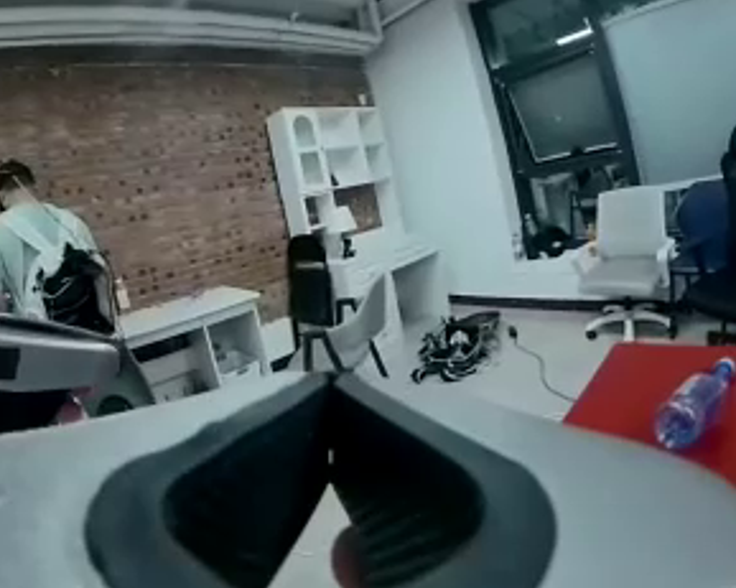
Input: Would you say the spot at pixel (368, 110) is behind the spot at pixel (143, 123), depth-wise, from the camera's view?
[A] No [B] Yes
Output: [B] Yes
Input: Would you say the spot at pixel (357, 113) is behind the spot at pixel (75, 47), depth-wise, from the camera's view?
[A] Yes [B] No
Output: [A] Yes
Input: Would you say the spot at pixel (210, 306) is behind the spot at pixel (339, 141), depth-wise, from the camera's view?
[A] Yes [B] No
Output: [B] No
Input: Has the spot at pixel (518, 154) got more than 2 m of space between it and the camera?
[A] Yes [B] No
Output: [A] Yes
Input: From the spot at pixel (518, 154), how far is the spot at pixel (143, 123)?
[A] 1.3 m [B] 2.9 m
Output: [B] 2.9 m
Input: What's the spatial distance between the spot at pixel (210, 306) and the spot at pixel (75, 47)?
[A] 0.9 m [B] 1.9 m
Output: [B] 1.9 m
